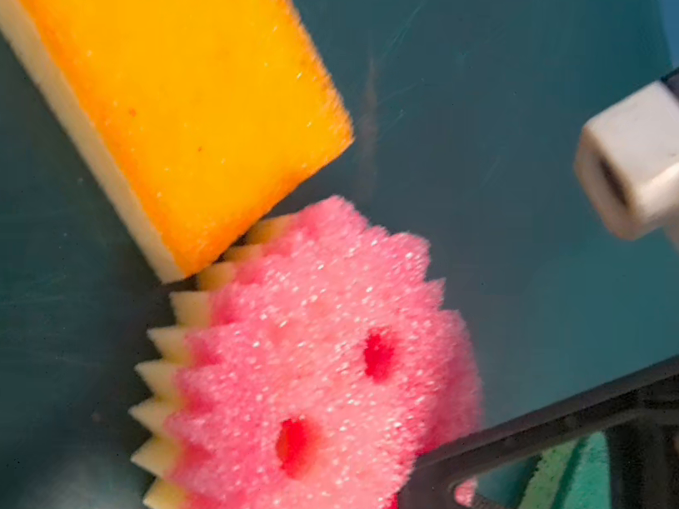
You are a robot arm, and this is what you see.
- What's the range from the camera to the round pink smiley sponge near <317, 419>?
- 5.3 inches
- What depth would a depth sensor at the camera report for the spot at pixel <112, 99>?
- 5.1 inches
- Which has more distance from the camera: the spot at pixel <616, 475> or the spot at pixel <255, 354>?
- the spot at pixel <616, 475>
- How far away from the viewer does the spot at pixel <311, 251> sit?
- 5.7 inches
